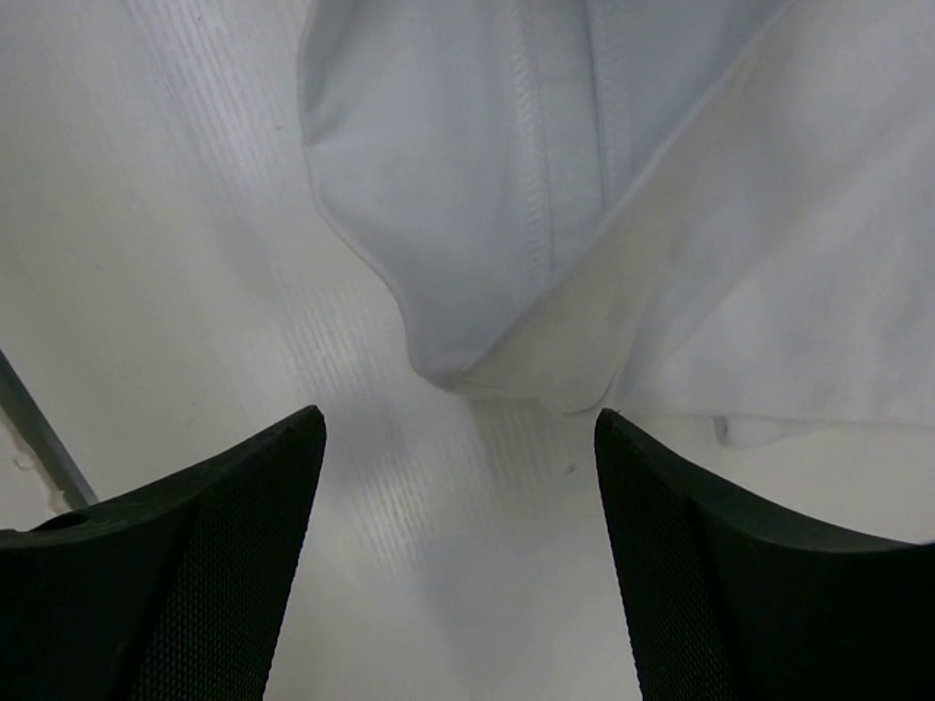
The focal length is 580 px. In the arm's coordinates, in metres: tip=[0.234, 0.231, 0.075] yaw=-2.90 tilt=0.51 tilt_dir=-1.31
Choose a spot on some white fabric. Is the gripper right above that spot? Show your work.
White fabric: pixel (751, 278)
Spot straight below the gripper: (467, 338)
Gap right in the picture ≈ 0.099 m
Gap up in the picture ≈ 0.024 m
Picture right, in the arm's axes = (cos(yaw), sin(yaw)) = (cos(-2.90), sin(-2.90)) = (-0.971, -0.239)
Picture up, in the arm's axes = (-sin(yaw), cos(yaw)) = (0.239, -0.971)
Move = gap right * picture right + gap up * picture up = 0.099 * (-0.971, -0.239) + 0.024 * (0.239, -0.971) = (-0.090, -0.047) m
Goal = tip + move = (0.234, 0.231) + (-0.090, -0.047) = (0.144, 0.184) m
Distance to move = sqrt((-0.090)^2 + (-0.047)^2) = 0.102 m
Lined up (within 0.02 m)? 0.102 >= 0.02, so no
